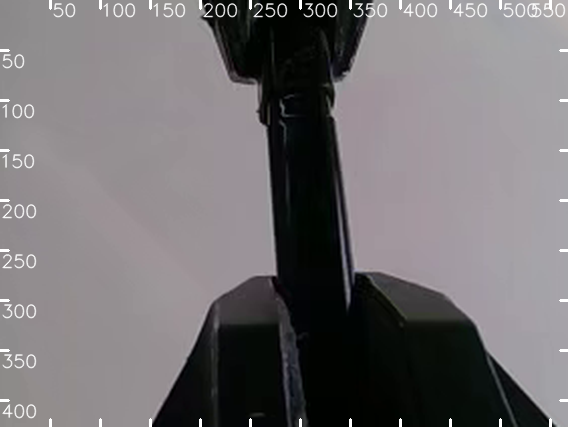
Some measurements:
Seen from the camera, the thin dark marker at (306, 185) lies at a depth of 97 mm.
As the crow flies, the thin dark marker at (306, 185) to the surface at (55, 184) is 119 mm.
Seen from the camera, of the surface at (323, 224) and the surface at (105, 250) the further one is the surface at (105, 250).
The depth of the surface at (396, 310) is 78 mm.
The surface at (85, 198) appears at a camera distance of 199 mm.
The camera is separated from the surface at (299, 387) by 71 mm.
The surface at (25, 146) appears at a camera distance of 204 mm.
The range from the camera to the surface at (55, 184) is 200 mm.
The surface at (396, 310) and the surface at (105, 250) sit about 126 mm from each other.
